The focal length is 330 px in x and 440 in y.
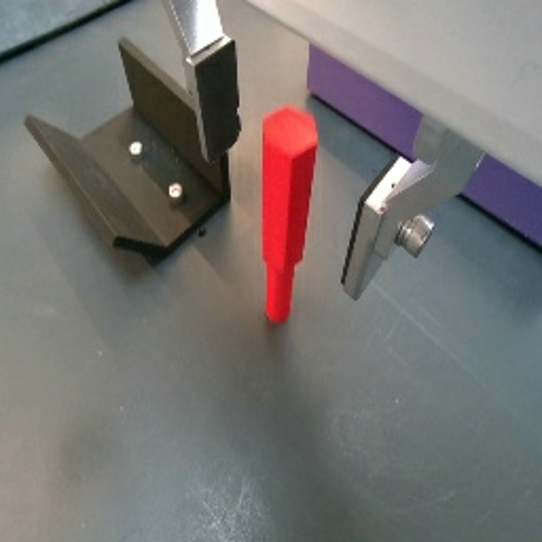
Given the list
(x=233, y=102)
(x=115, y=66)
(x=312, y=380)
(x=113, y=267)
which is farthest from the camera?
(x=115, y=66)

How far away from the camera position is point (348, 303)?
20.8 cm

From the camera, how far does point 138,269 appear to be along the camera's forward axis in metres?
0.219

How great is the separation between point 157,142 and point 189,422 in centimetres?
17.1

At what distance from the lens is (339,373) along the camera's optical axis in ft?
0.616

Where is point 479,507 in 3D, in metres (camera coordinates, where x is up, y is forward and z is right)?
(-0.086, 0.158, 0.104)

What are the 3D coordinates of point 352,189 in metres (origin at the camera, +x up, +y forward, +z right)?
(0.047, 0.252, 0.067)

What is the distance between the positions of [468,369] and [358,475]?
0.269 ft

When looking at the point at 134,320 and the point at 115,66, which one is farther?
the point at 115,66

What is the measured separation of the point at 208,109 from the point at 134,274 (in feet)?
0.335

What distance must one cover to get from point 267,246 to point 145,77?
0.531 ft

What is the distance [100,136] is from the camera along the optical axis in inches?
10.56

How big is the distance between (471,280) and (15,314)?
0.291m

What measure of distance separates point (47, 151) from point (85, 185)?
0.132 feet

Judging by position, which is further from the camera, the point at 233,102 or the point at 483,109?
the point at 233,102

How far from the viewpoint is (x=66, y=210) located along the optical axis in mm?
242

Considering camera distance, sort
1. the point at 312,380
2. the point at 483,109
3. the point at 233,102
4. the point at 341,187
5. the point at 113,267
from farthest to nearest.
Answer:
the point at 341,187 → the point at 113,267 → the point at 312,380 → the point at 233,102 → the point at 483,109

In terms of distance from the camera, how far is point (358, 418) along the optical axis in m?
0.177

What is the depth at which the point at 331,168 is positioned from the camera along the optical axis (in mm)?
262

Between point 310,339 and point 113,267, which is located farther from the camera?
point 113,267

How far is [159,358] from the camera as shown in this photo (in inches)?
7.53

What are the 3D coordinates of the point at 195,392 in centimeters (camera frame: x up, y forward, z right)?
(-5.1, 18.2, -3.8)

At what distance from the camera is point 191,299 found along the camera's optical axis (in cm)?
20.9
